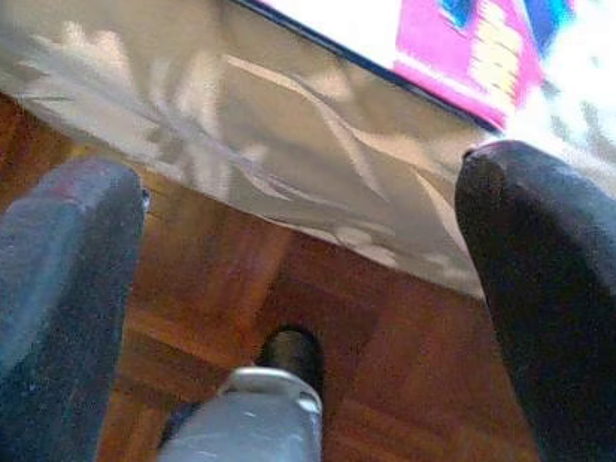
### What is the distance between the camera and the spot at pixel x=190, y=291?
26.9in

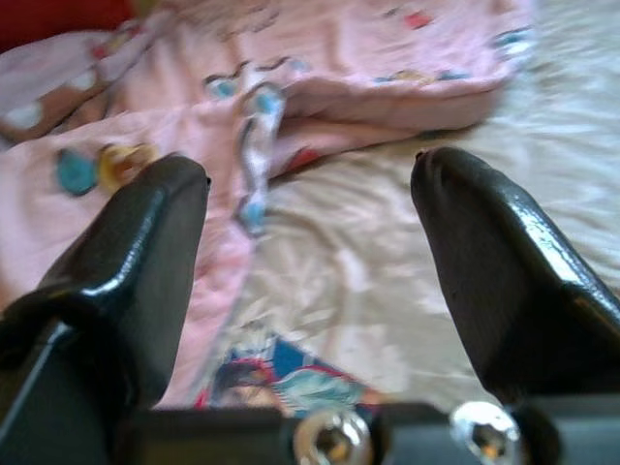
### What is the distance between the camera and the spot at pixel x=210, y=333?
13.8in

